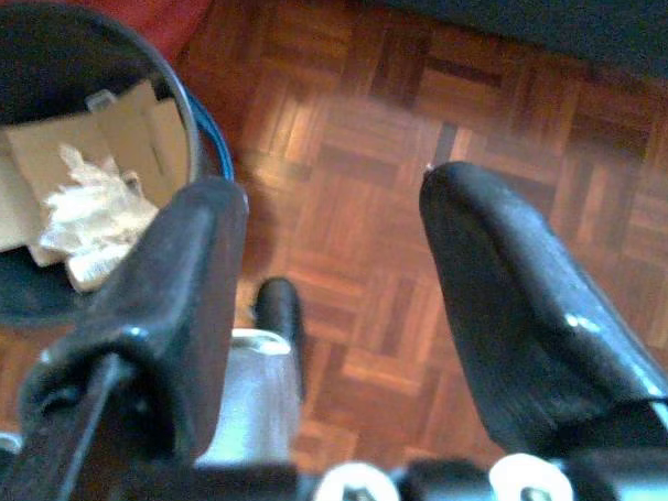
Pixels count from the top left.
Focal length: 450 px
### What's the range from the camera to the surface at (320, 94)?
The distance from the camera to the surface at (320, 94) is 67.6 cm.

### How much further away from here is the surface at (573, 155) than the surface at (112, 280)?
Subtracting the depth of the surface at (112, 280) from that of the surface at (573, 155) gives 62.1 cm.

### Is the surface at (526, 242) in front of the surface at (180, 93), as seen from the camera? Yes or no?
Yes.

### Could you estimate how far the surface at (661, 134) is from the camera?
From the viewpoint of this photo, the surface at (661, 134) is 68.1 cm away.

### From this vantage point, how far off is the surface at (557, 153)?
The surface at (557, 153) is at a depth of 68.3 cm.

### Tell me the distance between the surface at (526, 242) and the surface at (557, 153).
Taking depth into account, the surface at (526, 242) and the surface at (557, 153) are 71.3 cm apart.

